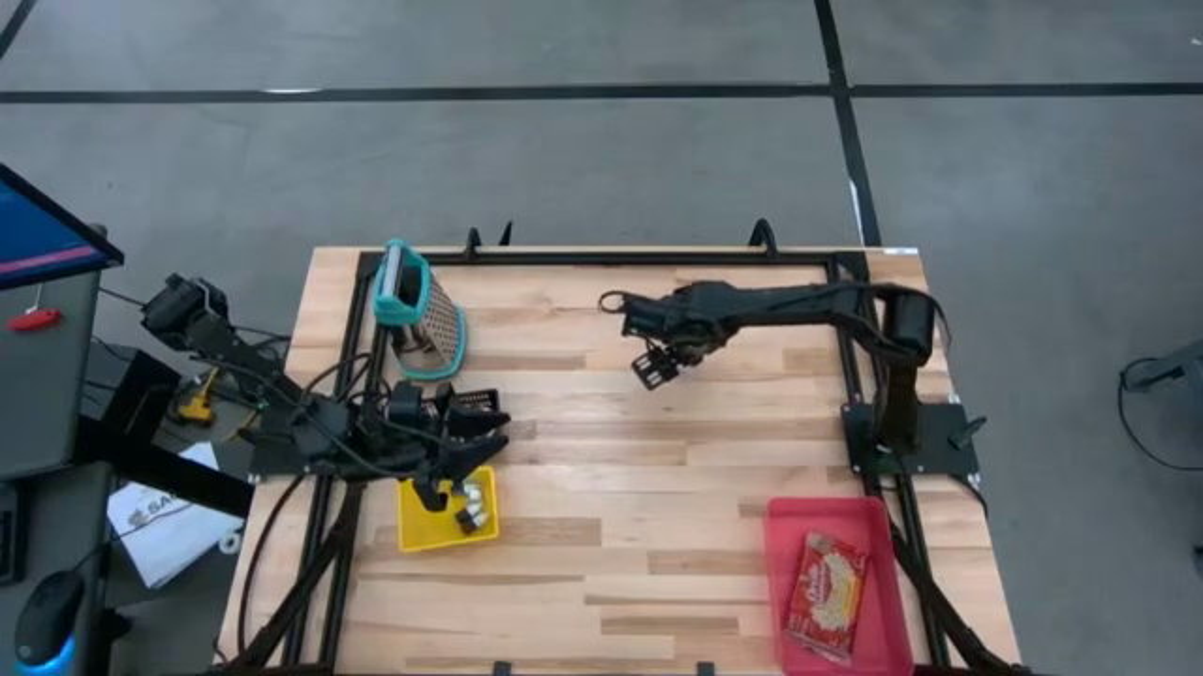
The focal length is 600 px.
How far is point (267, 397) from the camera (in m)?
0.725
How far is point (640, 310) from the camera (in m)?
0.856
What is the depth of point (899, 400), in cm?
84.4
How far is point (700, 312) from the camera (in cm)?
78.9
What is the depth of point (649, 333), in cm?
87.0
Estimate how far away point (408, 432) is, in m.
0.681
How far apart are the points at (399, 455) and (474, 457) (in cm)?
8.9
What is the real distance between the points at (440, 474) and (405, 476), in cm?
7.4
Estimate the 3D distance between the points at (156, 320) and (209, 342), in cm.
8.9
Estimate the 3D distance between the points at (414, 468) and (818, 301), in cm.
50.0
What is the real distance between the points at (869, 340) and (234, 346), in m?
0.755
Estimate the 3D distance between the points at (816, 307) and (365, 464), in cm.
56.3
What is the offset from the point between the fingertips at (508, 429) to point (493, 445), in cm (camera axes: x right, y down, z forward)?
-1.4, 1.6, -2.3
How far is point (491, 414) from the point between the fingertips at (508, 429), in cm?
3.2
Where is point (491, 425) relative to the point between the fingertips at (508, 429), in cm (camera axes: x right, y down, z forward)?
-2.5, -0.1, 2.3
